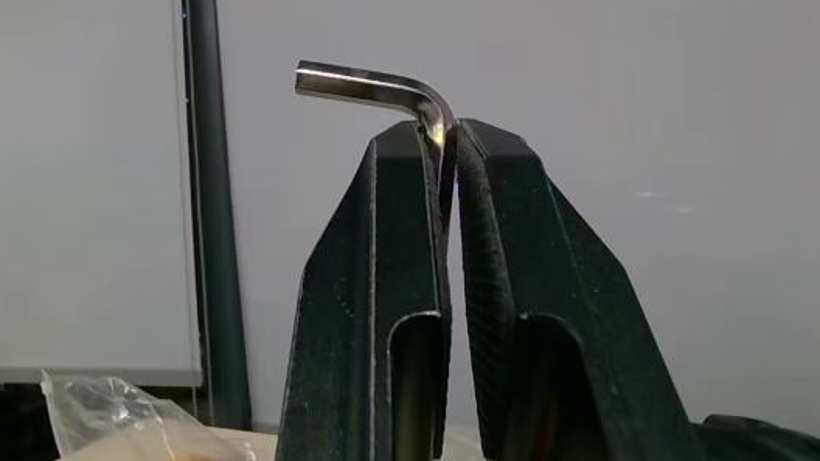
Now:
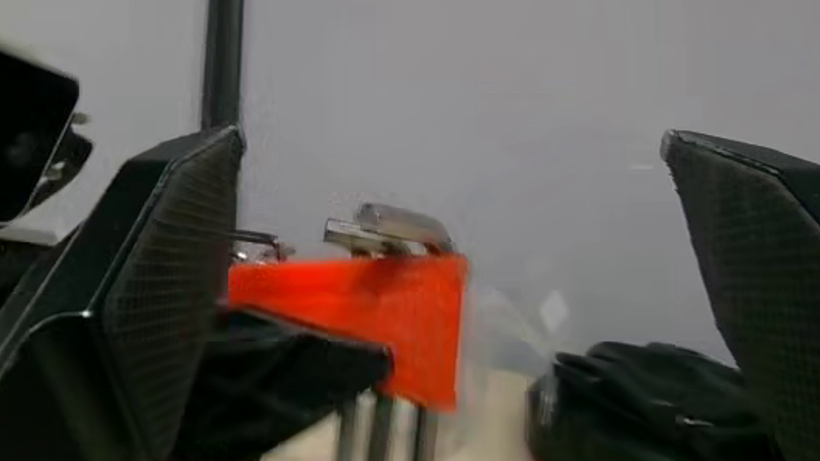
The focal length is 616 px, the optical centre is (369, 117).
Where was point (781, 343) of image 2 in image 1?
on the gripper
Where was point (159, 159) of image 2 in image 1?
on the gripper
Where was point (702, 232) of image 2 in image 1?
on the gripper
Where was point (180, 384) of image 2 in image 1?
on the gripper
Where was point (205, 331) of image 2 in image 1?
on the gripper
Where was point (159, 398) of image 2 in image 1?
on the gripper
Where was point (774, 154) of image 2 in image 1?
on the gripper
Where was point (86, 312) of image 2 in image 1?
on the gripper
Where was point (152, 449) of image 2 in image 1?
on the gripper
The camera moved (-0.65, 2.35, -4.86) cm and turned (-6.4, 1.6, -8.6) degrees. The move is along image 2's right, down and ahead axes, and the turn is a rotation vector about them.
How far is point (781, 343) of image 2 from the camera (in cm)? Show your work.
In image 1: it moves with the camera, so can't triangulate
Depth by eye ≈ 7.1 cm
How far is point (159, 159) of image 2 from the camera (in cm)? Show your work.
In image 1: it moves with the camera, so can't triangulate
Depth by eye ≈ 7.9 cm
